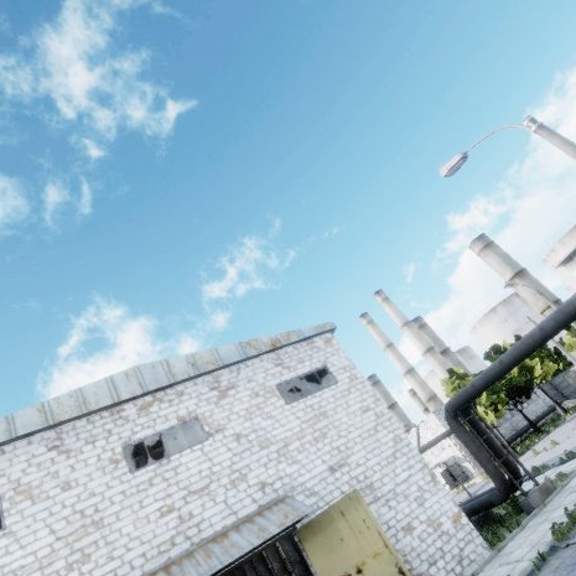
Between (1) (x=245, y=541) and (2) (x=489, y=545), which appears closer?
(1) (x=245, y=541)

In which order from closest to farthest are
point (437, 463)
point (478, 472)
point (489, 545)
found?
point (489, 545) < point (478, 472) < point (437, 463)

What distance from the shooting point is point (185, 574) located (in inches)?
420

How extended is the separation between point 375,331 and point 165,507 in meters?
70.1

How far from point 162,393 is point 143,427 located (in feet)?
5.07

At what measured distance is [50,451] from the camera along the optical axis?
12.8 metres

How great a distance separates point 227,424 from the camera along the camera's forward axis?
49.5ft

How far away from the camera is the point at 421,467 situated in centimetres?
1605

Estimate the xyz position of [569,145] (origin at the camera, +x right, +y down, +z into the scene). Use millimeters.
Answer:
(6887, -3413, 10029)

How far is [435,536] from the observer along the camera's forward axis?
46.7 feet

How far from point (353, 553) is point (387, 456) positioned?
15.3 ft

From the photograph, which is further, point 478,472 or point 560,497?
point 478,472

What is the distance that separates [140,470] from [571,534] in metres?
13.6

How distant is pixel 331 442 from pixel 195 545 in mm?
6262

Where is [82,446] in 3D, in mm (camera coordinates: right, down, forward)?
(-7028, 5502, 13144)

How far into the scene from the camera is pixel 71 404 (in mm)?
13732

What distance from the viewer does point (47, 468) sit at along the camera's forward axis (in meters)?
12.4

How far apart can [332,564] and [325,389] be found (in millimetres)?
6769

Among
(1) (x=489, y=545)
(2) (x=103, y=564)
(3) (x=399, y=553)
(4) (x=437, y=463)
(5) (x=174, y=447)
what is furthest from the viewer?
(4) (x=437, y=463)

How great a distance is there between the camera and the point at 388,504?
14.6 meters

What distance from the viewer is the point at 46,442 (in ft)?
42.4

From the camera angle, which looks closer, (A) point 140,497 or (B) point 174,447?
(A) point 140,497

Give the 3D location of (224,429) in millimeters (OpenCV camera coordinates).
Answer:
(-2439, 5539, 14924)
